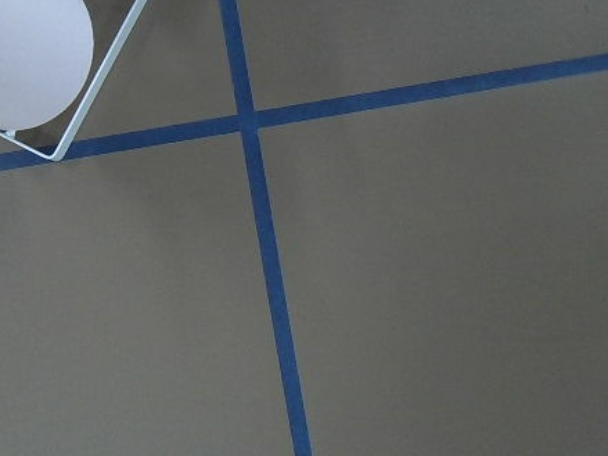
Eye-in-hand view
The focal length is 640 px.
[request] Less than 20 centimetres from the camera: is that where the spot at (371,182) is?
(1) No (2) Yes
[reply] 1
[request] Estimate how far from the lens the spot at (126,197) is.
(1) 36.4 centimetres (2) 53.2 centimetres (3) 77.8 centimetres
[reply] 1
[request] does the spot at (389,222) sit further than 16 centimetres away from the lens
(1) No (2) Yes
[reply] 2
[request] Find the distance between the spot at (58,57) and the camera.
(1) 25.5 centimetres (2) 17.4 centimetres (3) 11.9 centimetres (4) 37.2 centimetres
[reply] 1
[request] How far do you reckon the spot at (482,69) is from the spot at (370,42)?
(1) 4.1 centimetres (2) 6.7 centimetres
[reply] 2
